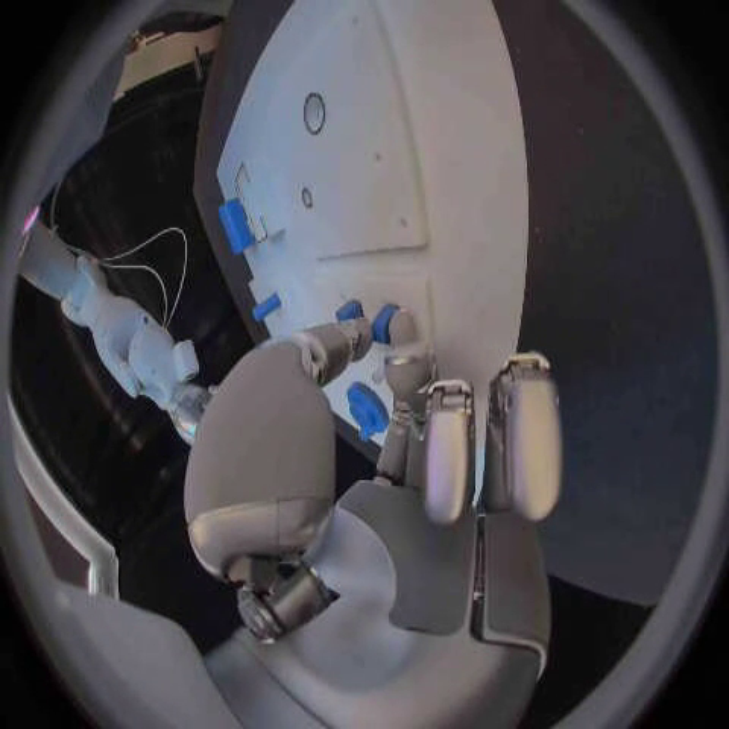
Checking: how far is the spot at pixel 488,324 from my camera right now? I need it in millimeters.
102 mm.
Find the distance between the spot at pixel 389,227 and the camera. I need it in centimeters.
10.5 cm.
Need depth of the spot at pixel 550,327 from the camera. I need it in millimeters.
78 mm.
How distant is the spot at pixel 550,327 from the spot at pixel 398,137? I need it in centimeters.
10.5 cm.
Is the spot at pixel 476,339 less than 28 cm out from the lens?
Yes.
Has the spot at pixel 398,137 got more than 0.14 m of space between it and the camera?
No.
